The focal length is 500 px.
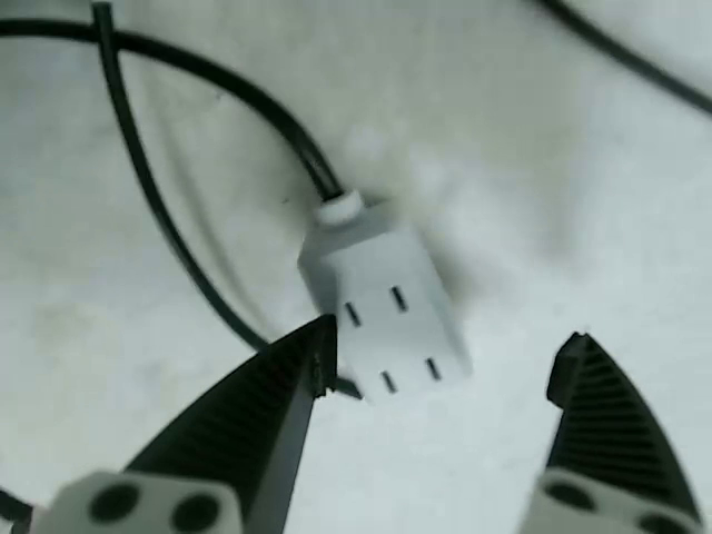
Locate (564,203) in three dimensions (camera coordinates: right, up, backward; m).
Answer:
(0.050, 0.016, -0.126)

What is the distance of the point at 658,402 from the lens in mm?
155

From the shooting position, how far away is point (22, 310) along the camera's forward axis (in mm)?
151

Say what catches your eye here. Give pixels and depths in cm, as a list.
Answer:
- socket [377, 294]: 12.0 cm

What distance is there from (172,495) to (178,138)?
85mm

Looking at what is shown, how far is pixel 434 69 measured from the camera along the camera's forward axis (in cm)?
11.3

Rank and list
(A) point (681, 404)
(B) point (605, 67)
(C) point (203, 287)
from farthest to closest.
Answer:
(A) point (681, 404), (C) point (203, 287), (B) point (605, 67)

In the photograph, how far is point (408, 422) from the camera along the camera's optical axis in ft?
0.537

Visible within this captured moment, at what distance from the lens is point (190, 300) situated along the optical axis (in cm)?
14.6

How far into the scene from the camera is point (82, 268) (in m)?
0.142

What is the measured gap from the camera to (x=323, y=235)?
122mm

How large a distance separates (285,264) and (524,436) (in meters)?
0.096

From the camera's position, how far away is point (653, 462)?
82mm

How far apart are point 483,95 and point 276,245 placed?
0.065 meters

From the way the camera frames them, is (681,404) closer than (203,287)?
No

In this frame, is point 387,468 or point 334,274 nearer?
point 334,274

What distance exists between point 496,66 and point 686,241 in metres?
0.068

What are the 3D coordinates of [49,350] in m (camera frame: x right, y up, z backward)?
(-0.099, -0.026, -0.158)
